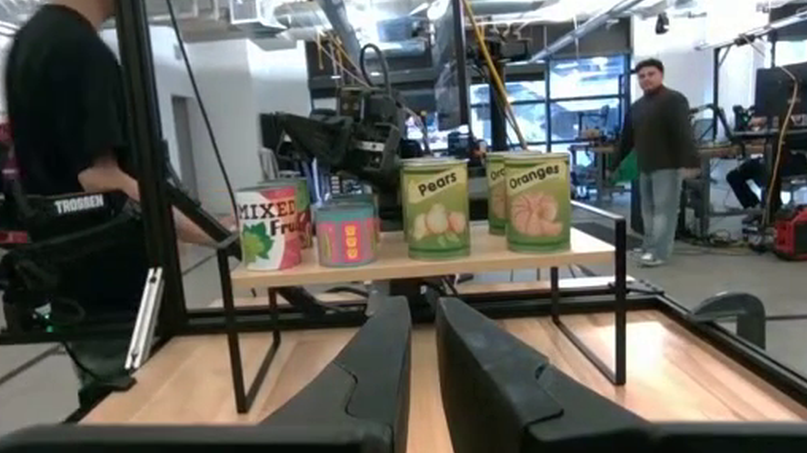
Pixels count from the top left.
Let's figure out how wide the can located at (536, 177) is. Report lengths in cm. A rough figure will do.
6 centimeters
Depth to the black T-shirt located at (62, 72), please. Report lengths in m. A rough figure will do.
0.85 meters
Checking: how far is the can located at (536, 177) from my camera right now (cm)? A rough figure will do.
51 centimeters
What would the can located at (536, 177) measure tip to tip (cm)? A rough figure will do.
10 centimeters
